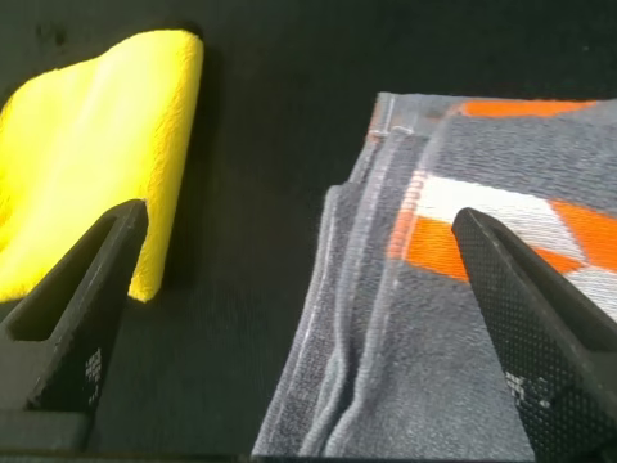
Input: How far away does the spot at [207, 160] sit from the point where this was shot (centimeters)? No need to be exact.
Output: 23 cm
Input: Tell me how far into the scene the spot at [608, 250] sits, measured from the camera. I need it in centimeters. No need to be exact.
Output: 13 cm
Input: Please tell me the depth of the spot at [295, 254] as seen from the camera. I need it in centimeters. No need to be exact.
Output: 20 cm
Input: checking depth order, the spot at [145, 163] or the spot at [86, 23] nearer the camera?
Output: the spot at [145, 163]
Input: How far is the spot at [207, 160] away from the spot at [86, 23] (centimeters)? No need to be exact.
Output: 16 cm
Input: What is the true 3D distance from the spot at [295, 254] to the spot at [472, 103] (centimeters)? No need to be exact.
Output: 10 cm
Input: Could you estimate how far the spot at [323, 160] is from the camera (centimeters)? No need to be exact.
Output: 21 cm
